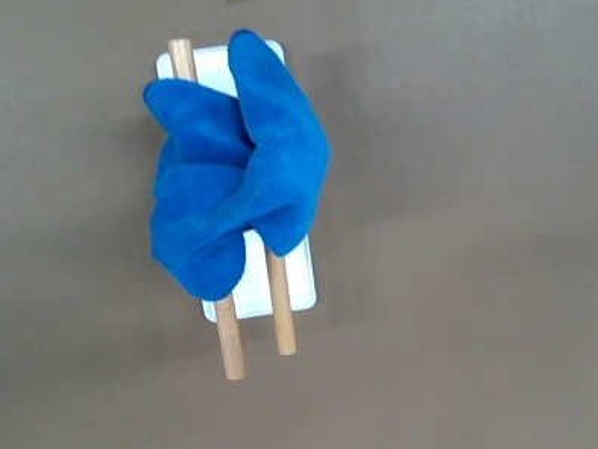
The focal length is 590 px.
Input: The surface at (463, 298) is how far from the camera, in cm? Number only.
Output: 57.3
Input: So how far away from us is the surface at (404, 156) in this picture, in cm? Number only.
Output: 53.9
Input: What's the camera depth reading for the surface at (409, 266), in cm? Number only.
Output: 56.2
